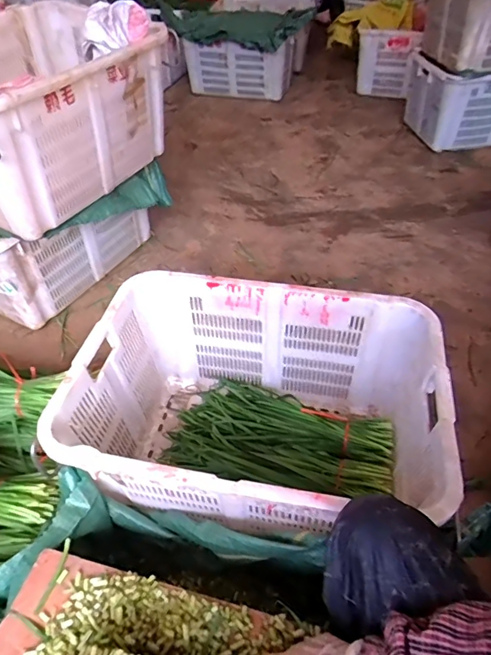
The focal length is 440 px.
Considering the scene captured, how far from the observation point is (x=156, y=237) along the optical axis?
5.491ft

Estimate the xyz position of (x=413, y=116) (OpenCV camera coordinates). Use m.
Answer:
(0.767, -0.962, 2.007)

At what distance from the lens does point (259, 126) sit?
2.269 m

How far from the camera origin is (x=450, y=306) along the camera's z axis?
138.2cm

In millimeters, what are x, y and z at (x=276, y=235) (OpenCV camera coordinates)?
(115, -346, 1660)

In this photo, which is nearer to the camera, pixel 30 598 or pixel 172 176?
pixel 30 598

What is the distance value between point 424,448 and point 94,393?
2.038 feet

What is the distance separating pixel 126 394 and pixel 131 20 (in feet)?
2.975

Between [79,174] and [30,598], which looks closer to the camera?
[30,598]

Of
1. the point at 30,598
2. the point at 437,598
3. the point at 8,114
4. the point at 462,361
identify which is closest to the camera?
the point at 437,598

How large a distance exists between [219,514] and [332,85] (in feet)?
8.460

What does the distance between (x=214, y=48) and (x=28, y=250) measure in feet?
5.805

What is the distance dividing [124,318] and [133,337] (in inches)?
2.89

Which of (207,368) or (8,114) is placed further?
(207,368)

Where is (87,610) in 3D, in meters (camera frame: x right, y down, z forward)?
(-0.219, 0.392, 0.610)

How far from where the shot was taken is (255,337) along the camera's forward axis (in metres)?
1.061

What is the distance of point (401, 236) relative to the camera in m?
1.632

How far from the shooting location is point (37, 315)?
1324 mm

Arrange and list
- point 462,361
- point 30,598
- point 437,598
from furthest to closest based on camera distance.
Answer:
point 462,361
point 30,598
point 437,598

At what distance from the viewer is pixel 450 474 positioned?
2.142 feet

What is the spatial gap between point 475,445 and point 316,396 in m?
0.390

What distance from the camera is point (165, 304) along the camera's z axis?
1015 mm

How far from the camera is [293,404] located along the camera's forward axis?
1.051 m
